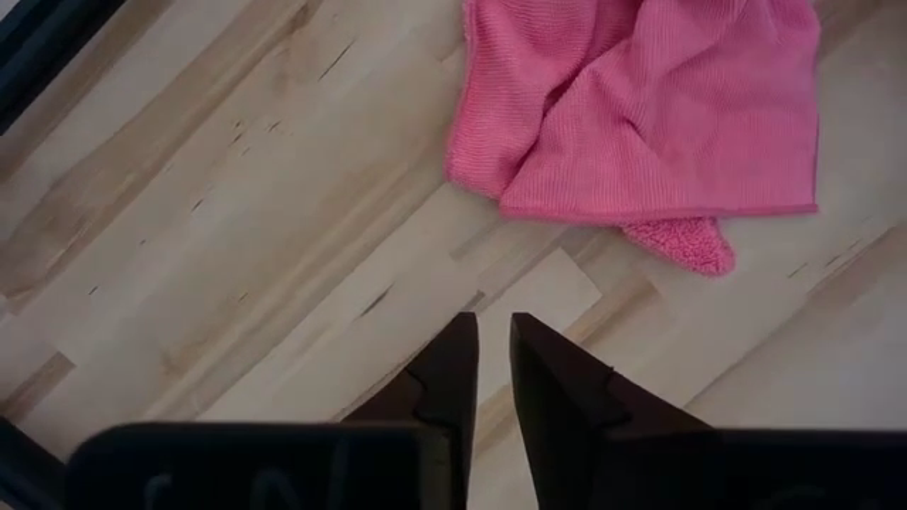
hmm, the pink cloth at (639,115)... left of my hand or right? I'm going with right.
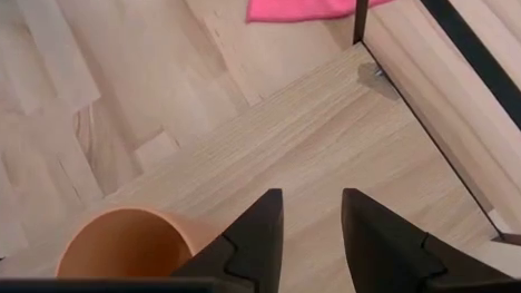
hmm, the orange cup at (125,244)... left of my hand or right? I'm going with left.
